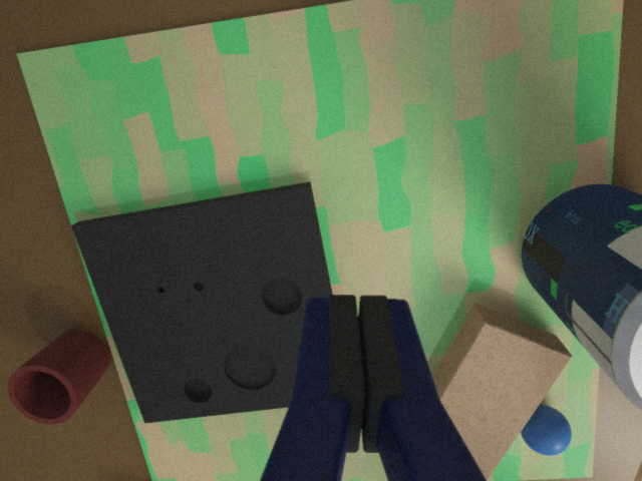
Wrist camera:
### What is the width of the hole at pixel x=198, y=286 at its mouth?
0.6cm

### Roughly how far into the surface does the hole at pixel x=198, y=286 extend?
0.4cm

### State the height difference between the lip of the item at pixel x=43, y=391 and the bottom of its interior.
3.9cm

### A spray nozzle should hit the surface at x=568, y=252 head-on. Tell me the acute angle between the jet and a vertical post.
90°

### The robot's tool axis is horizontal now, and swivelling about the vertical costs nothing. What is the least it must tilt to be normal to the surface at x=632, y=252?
0°

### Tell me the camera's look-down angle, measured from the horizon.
70°

